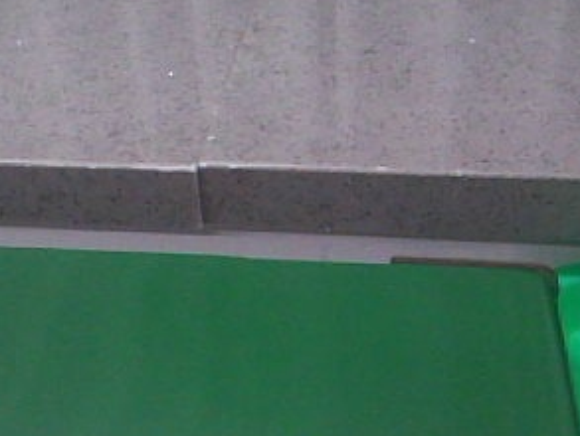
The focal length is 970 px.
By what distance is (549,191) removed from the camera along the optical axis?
1.638 ft

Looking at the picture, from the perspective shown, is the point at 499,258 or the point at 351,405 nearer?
the point at 351,405

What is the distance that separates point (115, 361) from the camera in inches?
16.60

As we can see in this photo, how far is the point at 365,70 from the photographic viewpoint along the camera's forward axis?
60.5 centimetres

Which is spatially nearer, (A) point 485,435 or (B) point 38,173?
(A) point 485,435

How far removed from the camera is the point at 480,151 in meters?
0.519

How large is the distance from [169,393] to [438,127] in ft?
0.741

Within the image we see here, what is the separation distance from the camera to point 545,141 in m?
0.526

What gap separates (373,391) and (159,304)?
11.2 centimetres

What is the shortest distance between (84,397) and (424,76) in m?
0.302

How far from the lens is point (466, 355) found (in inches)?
16.56

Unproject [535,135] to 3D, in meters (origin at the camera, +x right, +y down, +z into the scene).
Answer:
(0.131, -0.044, 0.530)

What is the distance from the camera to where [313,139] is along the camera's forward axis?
0.533 m

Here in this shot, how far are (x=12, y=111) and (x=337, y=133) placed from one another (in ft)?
0.623

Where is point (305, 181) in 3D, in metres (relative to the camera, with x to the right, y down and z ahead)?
(0.008, -0.019, 0.511)

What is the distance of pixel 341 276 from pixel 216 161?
99 mm

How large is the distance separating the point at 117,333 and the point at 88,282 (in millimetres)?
43

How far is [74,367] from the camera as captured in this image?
0.418 meters

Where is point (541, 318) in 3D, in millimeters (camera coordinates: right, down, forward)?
(113, 45, 440)

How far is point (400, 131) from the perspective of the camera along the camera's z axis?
0.538 meters

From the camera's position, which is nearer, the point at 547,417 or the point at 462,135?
the point at 547,417
